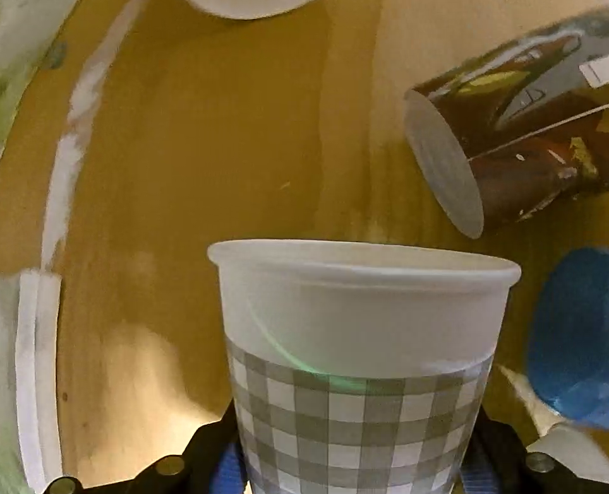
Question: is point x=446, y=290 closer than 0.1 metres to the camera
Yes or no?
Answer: Yes.

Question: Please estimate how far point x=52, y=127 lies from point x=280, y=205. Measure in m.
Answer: 0.104 metres.

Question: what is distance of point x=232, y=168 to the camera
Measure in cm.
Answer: 12.8 centimetres.

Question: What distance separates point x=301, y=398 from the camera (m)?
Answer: 0.067 metres.

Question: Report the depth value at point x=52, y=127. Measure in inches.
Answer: 5.1 inches.

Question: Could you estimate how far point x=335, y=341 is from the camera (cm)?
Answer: 6.3 centimetres.

